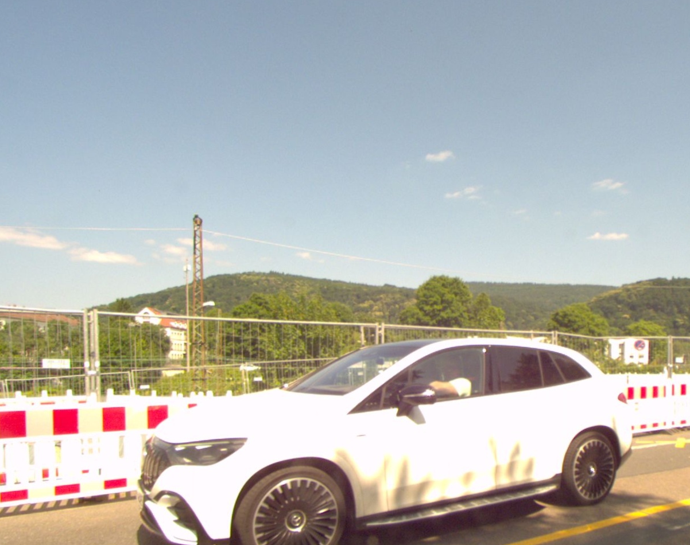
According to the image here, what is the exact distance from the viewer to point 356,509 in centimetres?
351

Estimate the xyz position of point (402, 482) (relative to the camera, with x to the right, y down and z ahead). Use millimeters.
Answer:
(425, 1541, 3665)

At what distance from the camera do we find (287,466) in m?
3.38

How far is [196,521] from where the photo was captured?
3.17m

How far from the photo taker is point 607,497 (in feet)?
14.7

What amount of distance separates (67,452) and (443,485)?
3.62 metres

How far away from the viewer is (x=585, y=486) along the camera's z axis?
14.6 ft

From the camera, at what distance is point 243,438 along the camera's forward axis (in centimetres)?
366

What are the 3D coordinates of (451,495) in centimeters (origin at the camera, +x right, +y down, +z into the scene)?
(84, 175, 383)

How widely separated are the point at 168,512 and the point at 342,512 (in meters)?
1.10

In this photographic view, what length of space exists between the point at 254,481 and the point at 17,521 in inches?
132

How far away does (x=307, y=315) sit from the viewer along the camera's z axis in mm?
24224

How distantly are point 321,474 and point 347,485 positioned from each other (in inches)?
8.3

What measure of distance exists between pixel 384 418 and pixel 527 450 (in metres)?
1.41

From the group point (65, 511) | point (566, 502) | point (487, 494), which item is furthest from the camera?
point (65, 511)

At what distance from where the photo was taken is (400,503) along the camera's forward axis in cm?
373

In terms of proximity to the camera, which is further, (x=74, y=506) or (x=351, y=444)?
(x=74, y=506)

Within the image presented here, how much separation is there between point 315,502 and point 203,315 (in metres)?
30.3

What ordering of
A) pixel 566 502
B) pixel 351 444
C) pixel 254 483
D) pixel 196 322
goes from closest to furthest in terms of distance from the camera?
pixel 254 483
pixel 351 444
pixel 566 502
pixel 196 322

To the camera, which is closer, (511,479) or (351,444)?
(351,444)

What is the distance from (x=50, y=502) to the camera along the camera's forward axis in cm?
541

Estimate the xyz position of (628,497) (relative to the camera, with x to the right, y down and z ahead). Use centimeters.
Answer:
(292, 226, 466)

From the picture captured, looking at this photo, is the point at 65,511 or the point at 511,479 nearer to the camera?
the point at 511,479
